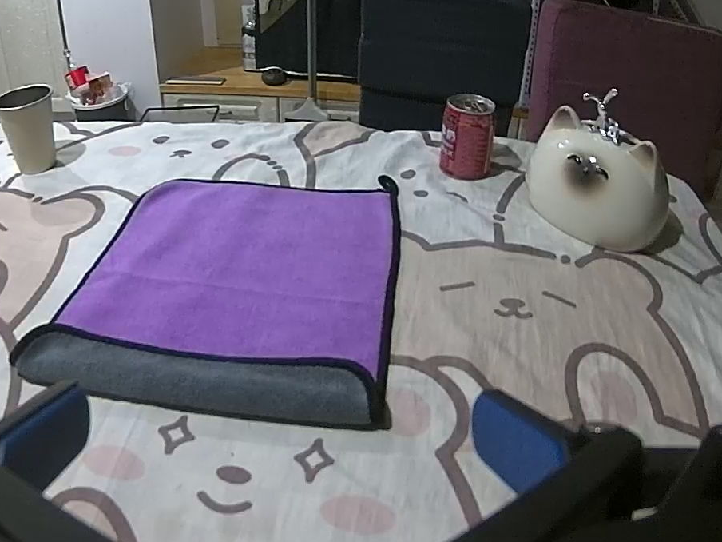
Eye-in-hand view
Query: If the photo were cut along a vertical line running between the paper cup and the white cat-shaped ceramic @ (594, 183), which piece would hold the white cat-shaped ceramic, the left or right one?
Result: Right
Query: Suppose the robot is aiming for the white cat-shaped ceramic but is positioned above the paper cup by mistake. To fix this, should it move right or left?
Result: Right
